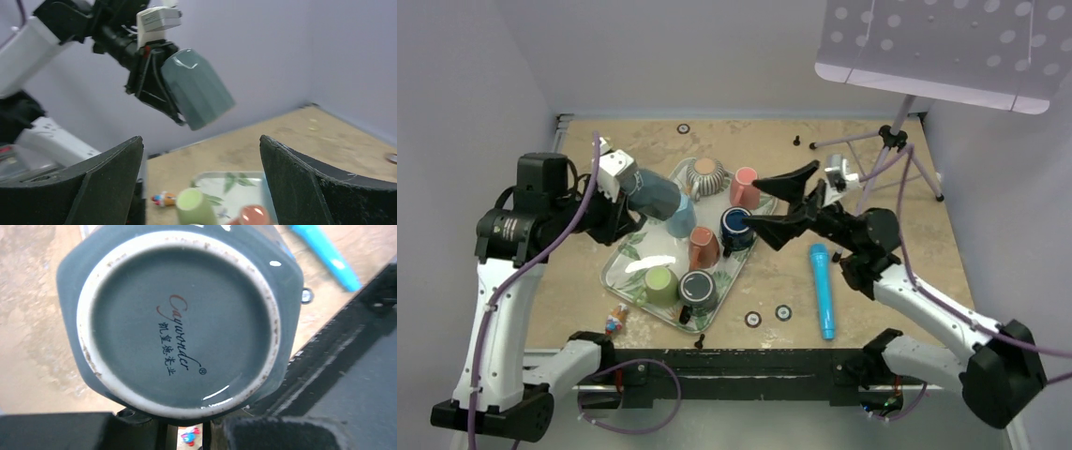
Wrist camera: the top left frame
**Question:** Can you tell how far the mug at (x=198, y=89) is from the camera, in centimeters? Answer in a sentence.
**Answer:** The camera is separated from the mug at (x=198, y=89) by 28.7 cm.

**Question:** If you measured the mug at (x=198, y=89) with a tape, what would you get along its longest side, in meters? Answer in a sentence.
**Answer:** The physical length of the mug at (x=198, y=89) comes to roughly 0.110 m.

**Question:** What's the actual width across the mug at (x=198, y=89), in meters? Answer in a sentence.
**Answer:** From the image, the width of the mug at (x=198, y=89) is estimated at 0.075 m.

